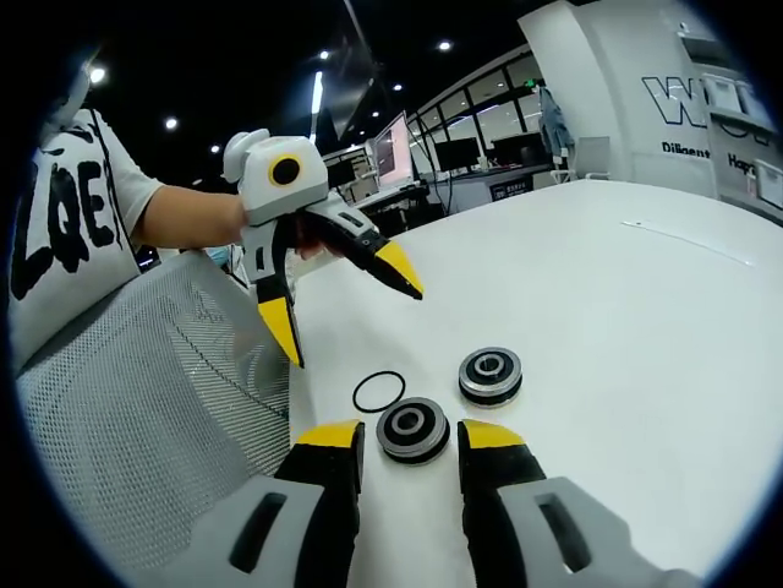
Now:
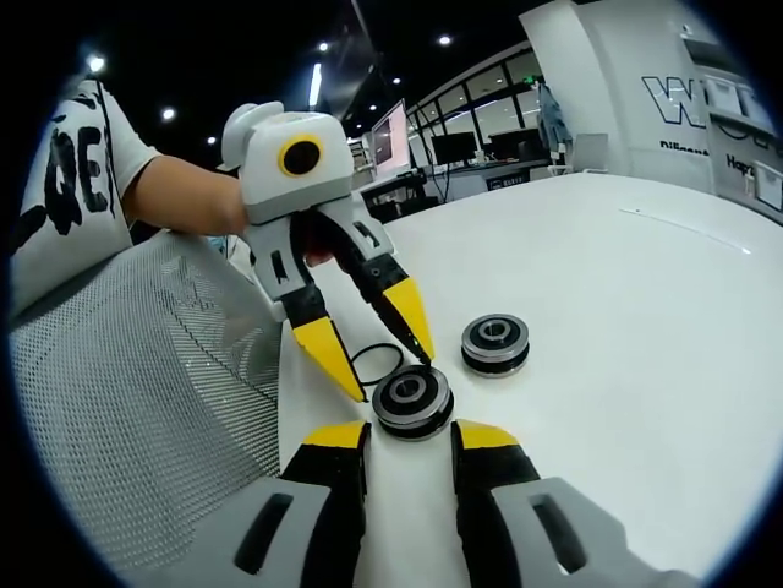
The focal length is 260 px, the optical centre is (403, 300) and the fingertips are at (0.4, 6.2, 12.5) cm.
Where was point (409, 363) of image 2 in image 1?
[409, 394]
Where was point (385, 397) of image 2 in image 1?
[388, 428]
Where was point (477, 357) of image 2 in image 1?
[473, 391]
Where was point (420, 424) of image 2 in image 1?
[420, 452]
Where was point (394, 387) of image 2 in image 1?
[396, 419]
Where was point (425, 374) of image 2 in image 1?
[423, 407]
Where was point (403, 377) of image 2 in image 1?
[403, 410]
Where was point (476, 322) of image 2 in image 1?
[472, 357]
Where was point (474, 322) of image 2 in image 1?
[470, 357]
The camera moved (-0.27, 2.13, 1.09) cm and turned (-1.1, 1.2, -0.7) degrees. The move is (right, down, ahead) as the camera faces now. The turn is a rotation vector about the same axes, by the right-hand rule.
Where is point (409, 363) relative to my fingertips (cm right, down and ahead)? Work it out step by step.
Same point in image 1: (409, 394)
Lens distortion: too large to triangulate
Depth by eye ≈ 18.0 cm
Right of the camera = (x − centre x) × depth ÷ focal length = (409 − 403) × 18.0 ÷ 260 = 0.4 cm
Down from the camera = (y − centre y) × depth ÷ focal length = (363 − 300) × 18.0 ÷ 260 = 4.4 cm
From the fingertips = (right, down, depth) − fingertips = (0.4, 4.4, 18.0) − (0.4, 6.2, 12.5) = (0.0, -1.8, 5.5) cm
Between the fingers? no
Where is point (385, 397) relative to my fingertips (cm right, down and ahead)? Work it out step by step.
Same point in image 1: (388, 428)
Lens distortion: too large to triangulate
Depth by eye ≈ 13.4 cm
Right of the camera ≈ -0.9 cm
Down from the camera ≈ 5.3 cm
From the fingertips = (right, down, depth) − fingertips = (-0.9, 5.3, 13.4) − (0.4, 6.2, 12.5) = (-1.3, -0.9, 0.9) cm
Between the fingers? maybe
